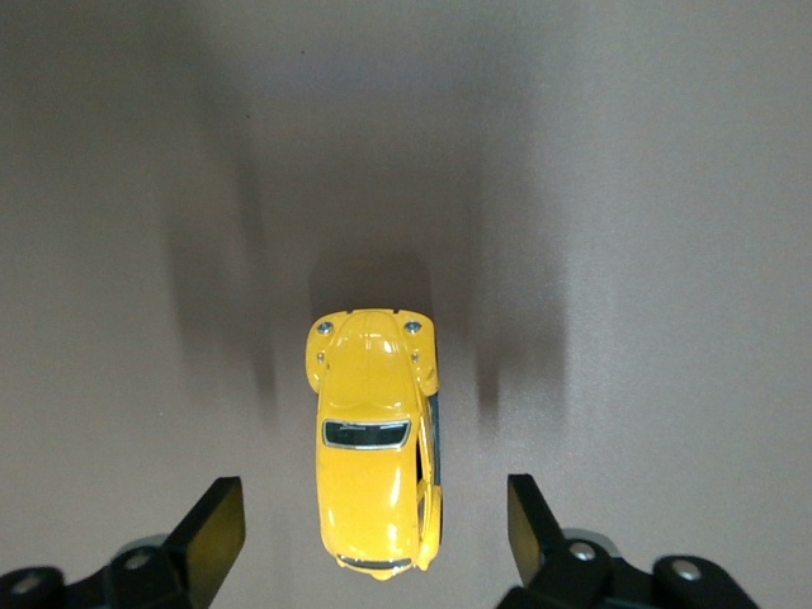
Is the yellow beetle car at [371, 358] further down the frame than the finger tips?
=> No.
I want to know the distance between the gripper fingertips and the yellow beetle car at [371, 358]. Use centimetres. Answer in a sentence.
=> The yellow beetle car lies roughly 4.6 centimeters from the fingertips.
